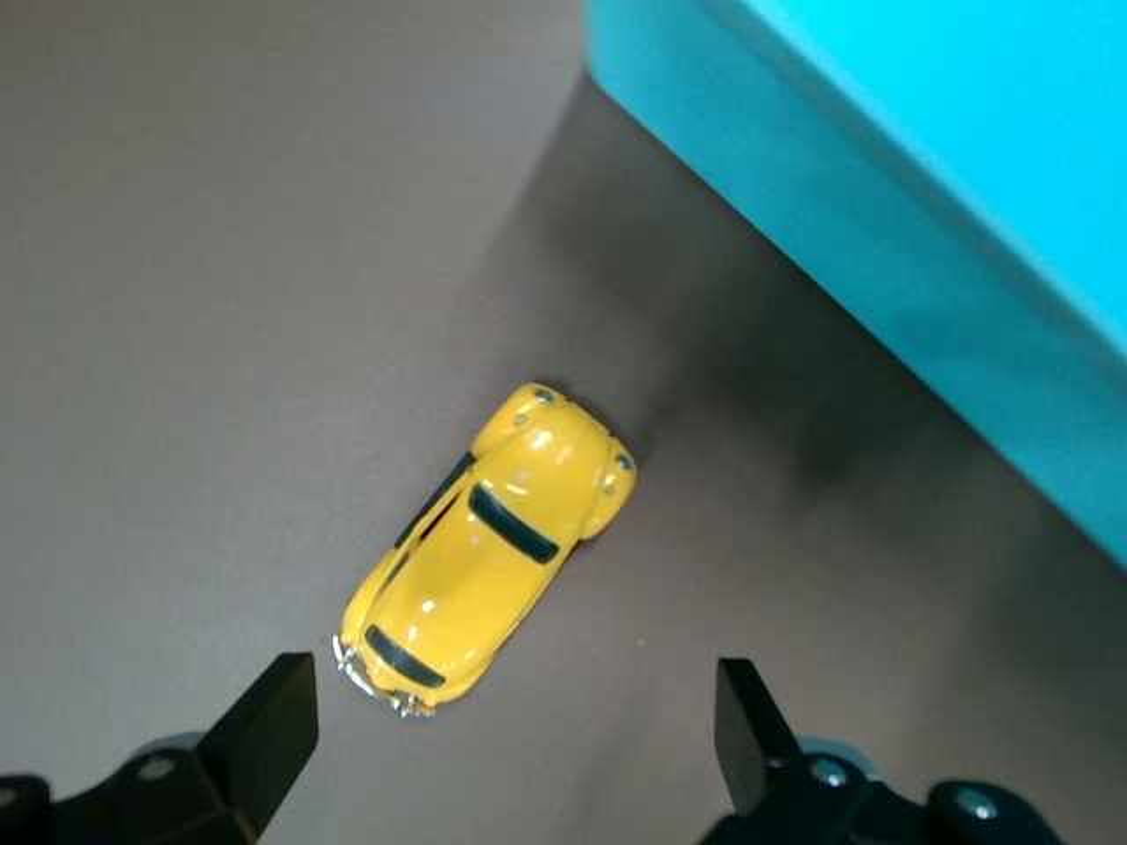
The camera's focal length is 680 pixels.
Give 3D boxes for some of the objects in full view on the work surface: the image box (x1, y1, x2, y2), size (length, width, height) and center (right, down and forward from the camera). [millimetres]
1. yellow toy car: [333, 384, 636, 716]; [116, 45, 31]; [-28, 44, 208] mm

